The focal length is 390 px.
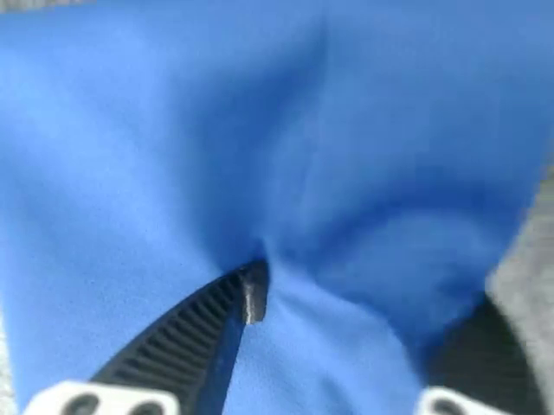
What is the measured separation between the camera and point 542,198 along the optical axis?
0.099 meters

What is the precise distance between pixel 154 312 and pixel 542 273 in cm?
12.2

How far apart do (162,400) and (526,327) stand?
0.100 meters

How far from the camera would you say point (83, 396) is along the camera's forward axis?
72 millimetres

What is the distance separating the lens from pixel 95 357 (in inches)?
5.46

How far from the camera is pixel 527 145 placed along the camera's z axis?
0.096 meters

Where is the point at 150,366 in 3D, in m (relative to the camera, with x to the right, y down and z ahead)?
(-0.030, 0.035, 0.087)

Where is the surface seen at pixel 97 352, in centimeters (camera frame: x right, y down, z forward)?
(-6.7, 5.1, 13.9)

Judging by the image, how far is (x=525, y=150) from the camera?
0.096 metres

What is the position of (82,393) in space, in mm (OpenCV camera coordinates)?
(-38, 35, 72)

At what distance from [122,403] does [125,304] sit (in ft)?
0.234

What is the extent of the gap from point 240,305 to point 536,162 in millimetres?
88

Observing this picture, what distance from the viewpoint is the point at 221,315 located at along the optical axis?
103 mm

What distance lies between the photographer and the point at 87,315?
0.138 metres

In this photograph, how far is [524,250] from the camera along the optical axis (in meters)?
0.104

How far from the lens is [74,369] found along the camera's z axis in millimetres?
138
